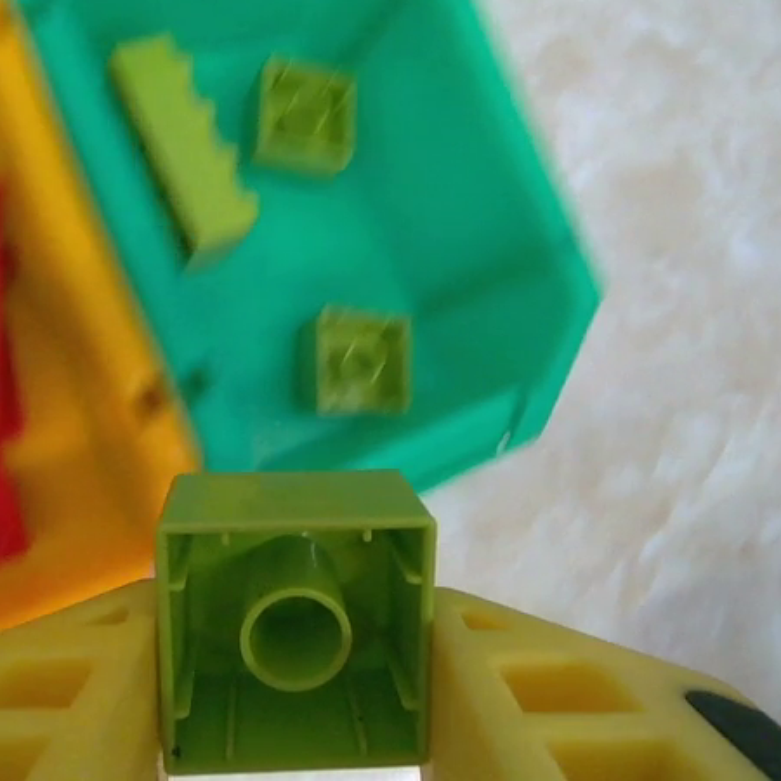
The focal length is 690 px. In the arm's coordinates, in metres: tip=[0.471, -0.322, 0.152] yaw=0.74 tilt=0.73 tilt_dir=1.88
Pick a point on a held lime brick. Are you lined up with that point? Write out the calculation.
Held lime brick: at (294, 615)
Spot straight below the gripper: (296, 619)
Error right in the picture ≈ -0.002 m
Error up in the picture ≈ 0.001 m
Picture right, in the arm's axes = (cos(yaw), sin(yaw)) = (cos(0.74), sin(0.74)) = (0.738, 0.674)
Picture up, in the arm's axes = (-sin(yaw), cos(yaw)) = (-0.674, 0.738)
Move = error right × picture right + error up × picture up = -0.002 × (0.738, 0.674) + 0.001 × (-0.674, 0.738) = (-0.002, -0.001) m
Target = tip + move = (0.471, -0.322) + (-0.002, -0.001) = (0.469, -0.323) m
Length of the move = √((-0.002)² + (-0.001)²) = 0.002 m
Lined up (within 0.02 m)? 0.002 < 0.02, so yes
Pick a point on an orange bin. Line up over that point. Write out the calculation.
Orange bin: at (78, 295)
Spot straight below the gripper: (296, 619)
Error right in the picture ≈ -0.030 m
Error up in the picture ≈ 0.058 m
Picture right, in the arm's axes = (cos(yaw), sin(yaw)) = (cos(0.74), sin(0.74)) = (0.738, 0.674)
Picture up, in the arm's axes = (-sin(yaw), cos(yaw)) = (-0.674, 0.738)
Move = error right × picture right + error up × picture up = -0.030 × (0.738, 0.674) + 0.058 × (-0.674, 0.738) = (-0.061, 0.023) m
Target = tip + move = (0.471, -0.322) + (-0.061, 0.023) = (0.410, -0.299) m
Length of the move = √((-0.061)² + 0.023²) = 0.065 m
Lined up already (within 0.02 m)? 0.065 ≥ 0.02, so no
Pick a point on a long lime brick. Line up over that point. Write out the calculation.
Long lime brick: at (184, 141)
Spot straight below the gripper: (296, 619)
Error right in the picture ≈ -0.001 m
Error up in the picture ≈ 0.120 m
Picture right, in the arm's axes = (cos(yaw), sin(yaw)) = (cos(0.74), sin(0.74)) = (0.738, 0.674)
Picture up, in the arm's axes = (-sin(yaw), cos(yaw)) = (-0.674, 0.738)
Move = error right × picture right + error up × picture up = -0.001 × (0.738, 0.674) + 0.120 × (-0.674, 0.738) = (-0.082, 0.088) m
Target = tip + move = (0.471, -0.322) + (-0.082, 0.088) = (0.389, -0.234) m
Length of the move = √((-0.082)² + 0.088²) = 0.120 m
Lined up already (within 0.02 m)? 0.120 ≥ 0.02, so no
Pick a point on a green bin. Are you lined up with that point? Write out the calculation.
Green bin: at (476, 261)
Spot straight below the gripper: (296, 619)
Error right in the picture ≈ 0.089 m
Error up in the picture ≈ 0.090 m
Picture right, in the arm's axes = (cos(yaw), sin(yaw)) = (cos(0.74), sin(0.74)) = (0.738, 0.674)
Picture up, in the arm's axes = (-sin(yaw), cos(yaw)) = (-0.674, 0.738)
Move = error right × picture right + error up × picture up = 0.089 × (0.738, 0.674) + 0.090 × (-0.674, 0.738) = (0.005, 0.126) m
Target = tip + move = (0.471, -0.322) + (0.005, 0.126) = (0.476, -0.196) m
Length of the move = √(0.005² + 0.126²) = 0.126 m
Lined up (within 0.02 m)? 0.126 ≥ 0.02, so no
